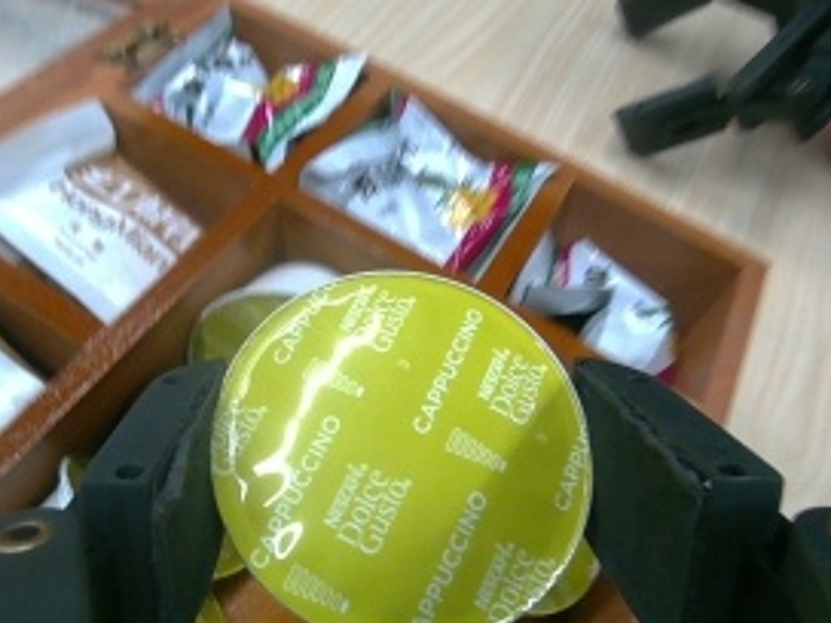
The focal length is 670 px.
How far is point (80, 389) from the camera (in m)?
0.140
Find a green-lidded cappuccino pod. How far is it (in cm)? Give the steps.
Location: (401, 441)
Edges: (215, 461), (588, 461)
Size in the image = 588 − 215 = 373 px
Physical size ≈ 5.0 cm
Distance from the camera = focal length × physical size ÷ size in the image = 670 × 5.0 ÷ 373 = 9.0 cm
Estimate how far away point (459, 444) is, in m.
0.087
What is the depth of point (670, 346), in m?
0.192
